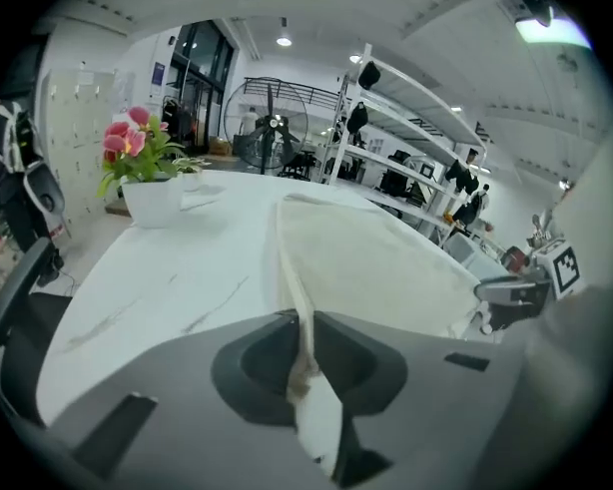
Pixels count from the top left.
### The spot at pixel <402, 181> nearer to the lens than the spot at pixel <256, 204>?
No.

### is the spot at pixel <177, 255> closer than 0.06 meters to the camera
No.

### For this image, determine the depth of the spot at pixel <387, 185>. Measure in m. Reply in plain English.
2.410 meters from the camera.

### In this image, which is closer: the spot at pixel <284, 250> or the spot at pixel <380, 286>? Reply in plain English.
The spot at pixel <380, 286> is in front.

